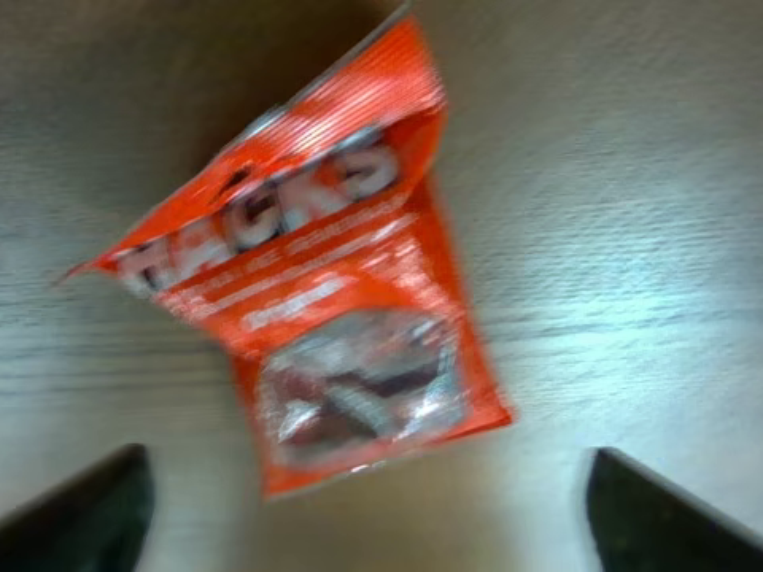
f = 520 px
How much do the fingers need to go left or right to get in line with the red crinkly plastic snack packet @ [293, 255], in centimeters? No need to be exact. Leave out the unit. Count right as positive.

-2

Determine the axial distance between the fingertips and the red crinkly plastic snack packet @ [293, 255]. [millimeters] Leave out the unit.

65

